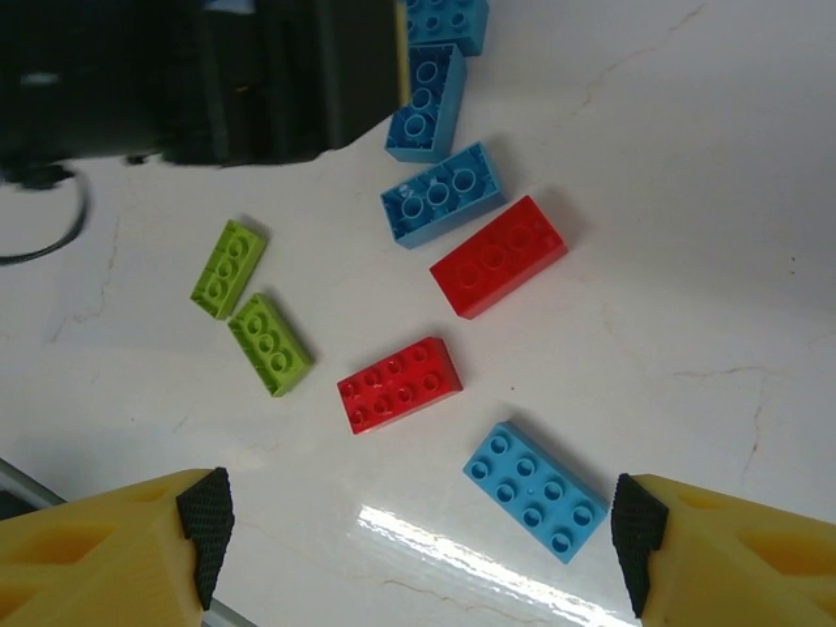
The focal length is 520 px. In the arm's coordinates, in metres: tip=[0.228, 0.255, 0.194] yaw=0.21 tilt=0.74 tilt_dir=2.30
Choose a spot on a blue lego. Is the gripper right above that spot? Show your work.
Blue lego: pixel (546, 499)
Where the gripper would land: (567, 434)
Offset right in the picture ≈ -0.007 m
Offset up in the picture ≈ -0.028 m
Picture right, in the arm's axes = (cos(yaw), sin(yaw)) = (cos(0.21), sin(0.21)) = (0.978, 0.208)
Picture up, in the arm's axes = (-sin(yaw), cos(yaw)) = (-0.208, 0.978)
Move = offset right · picture right + offset up · picture up = -0.007 · (0.978, 0.208) + (-0.028) · (-0.208, 0.978) = (-0.001, -0.029) m
New position = tip + move = (0.228, 0.255) + (-0.001, -0.029) = (0.227, 0.226) m
Distance to move = √((-0.001)² + (-0.029)²) = 0.029 m
Lined up (within 0.02 m)? 0.029 ≥ 0.02, so no
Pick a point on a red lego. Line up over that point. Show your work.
Red lego: pixel (413, 378)
Where the gripper would land: (567, 434)
Offset right in the picture ≈ -0.077 m
Offset up in the picture ≈ 0.029 m
Picture right, in the arm's axes = (cos(yaw), sin(yaw)) = (cos(0.21), sin(0.21)) = (0.978, 0.208)
Picture up, in the arm's axes = (-sin(yaw), cos(yaw)) = (-0.208, 0.978)
Move = offset right · picture right + offset up · picture up = -0.077 · (0.978, 0.208) + 0.029 · (-0.208, 0.978) = (-0.081, 0.012) m
New position = tip + move = (0.228, 0.255) + (-0.081, 0.012) = (0.147, 0.267) m
Distance to move = √((-0.081)² + 0.012²) = 0.082 m
Lined up already (within 0.02 m)? 0.082 ≥ 0.02, so no
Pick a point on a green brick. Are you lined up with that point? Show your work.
Green brick: pixel (239, 248)
Where the gripper would land: (567, 434)
Offset right in the picture ≈ -0.214 m
Offset up in the picture ≈ 0.118 m
Picture right, in the arm's axes = (cos(yaw), sin(yaw)) = (cos(0.21), sin(0.21)) = (0.978, 0.208)
Picture up, in the arm's axes = (-sin(yaw), cos(yaw)) = (-0.208, 0.978)
Move = offset right · picture right + offset up · picture up = -0.214 · (0.978, 0.208) + 0.118 · (-0.208, 0.978) = (-0.234, 0.071) m
New position = tip + move = (0.228, 0.255) + (-0.234, 0.071) = (-0.006, 0.326) m
Distance to move = √((-0.234)² + 0.071²) = 0.245 m
Lined up (within 0.02 m)? 0.245 ≥ 0.02, so no
